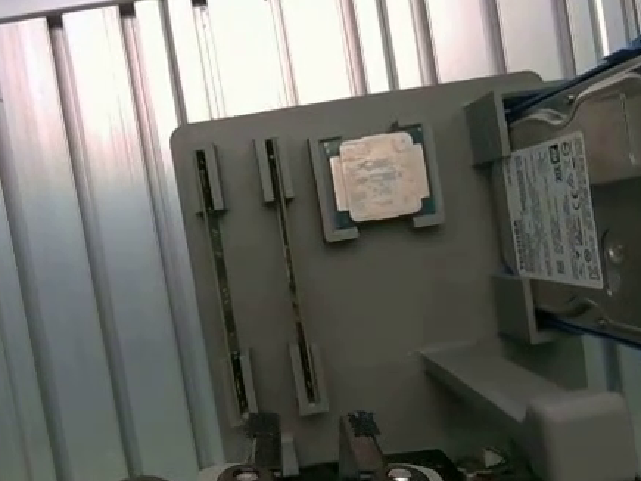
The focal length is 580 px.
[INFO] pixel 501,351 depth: 0.32m
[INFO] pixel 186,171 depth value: 0.31m
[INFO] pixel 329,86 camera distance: 0.32m
